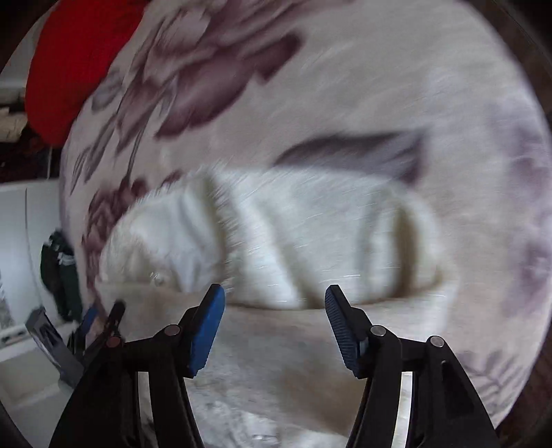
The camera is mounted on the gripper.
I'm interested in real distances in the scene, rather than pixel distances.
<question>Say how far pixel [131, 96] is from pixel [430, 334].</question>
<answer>46 centimeters</answer>
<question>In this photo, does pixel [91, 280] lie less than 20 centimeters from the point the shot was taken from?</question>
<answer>No</answer>
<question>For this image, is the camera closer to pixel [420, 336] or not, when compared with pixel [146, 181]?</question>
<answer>Yes</answer>
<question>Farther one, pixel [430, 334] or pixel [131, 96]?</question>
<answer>Pixel [131, 96]</answer>
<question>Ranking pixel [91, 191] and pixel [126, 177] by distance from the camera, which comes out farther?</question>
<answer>Pixel [91, 191]</answer>
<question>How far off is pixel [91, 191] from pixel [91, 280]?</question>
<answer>19 centimeters</answer>
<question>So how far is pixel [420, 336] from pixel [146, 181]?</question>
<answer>30 centimeters</answer>
